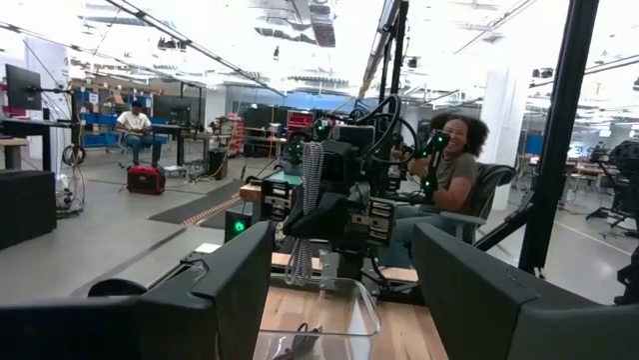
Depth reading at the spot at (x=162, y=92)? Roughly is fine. 5.6 meters
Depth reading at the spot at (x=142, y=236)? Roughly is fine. 3.1 meters
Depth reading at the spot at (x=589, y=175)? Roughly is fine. 5.2 meters
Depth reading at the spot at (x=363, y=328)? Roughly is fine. 0.5 meters
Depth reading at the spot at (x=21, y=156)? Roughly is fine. 3.2 meters
